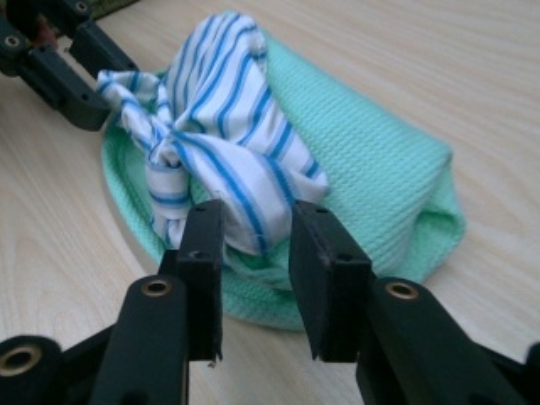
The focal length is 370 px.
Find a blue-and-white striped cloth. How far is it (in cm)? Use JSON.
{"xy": [199, 115], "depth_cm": 14.3}
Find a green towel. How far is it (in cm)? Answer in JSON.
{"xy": [390, 199], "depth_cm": 12.4}
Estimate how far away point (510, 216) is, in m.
0.147
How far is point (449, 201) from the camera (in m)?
0.131
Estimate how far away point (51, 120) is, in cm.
23.9
